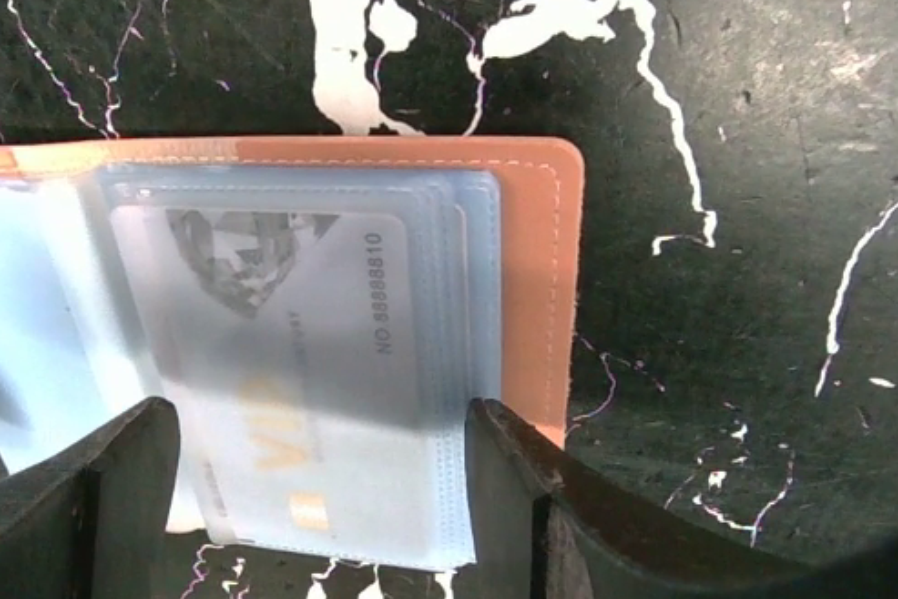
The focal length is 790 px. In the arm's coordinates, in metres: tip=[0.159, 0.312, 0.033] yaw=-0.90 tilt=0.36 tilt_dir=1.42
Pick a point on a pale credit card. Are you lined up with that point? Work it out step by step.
Pale credit card: at (272, 292)
Spot straight below the gripper: (323, 397)
Offset right in the image ≈ -0.009 m
Offset up in the image ≈ 0.022 m
Image right, in the arm's axes = (cos(yaw), sin(yaw)) = (cos(-0.90), sin(-0.90)) = (0.622, -0.783)
Image up, in the arm's axes = (-sin(yaw), cos(yaw)) = (0.783, 0.622)
Move = offset right × image right + offset up × image up = -0.009 × (0.622, -0.783) + 0.022 × (0.783, 0.622) = (0.012, 0.021) m
New position = tip + move = (0.159, 0.312) + (0.012, 0.021) = (0.171, 0.333) m
Distance to move = √(0.012² + 0.021²) = 0.024 m
Lined up (within 0.02 m)? 0.024 ≥ 0.02, so no
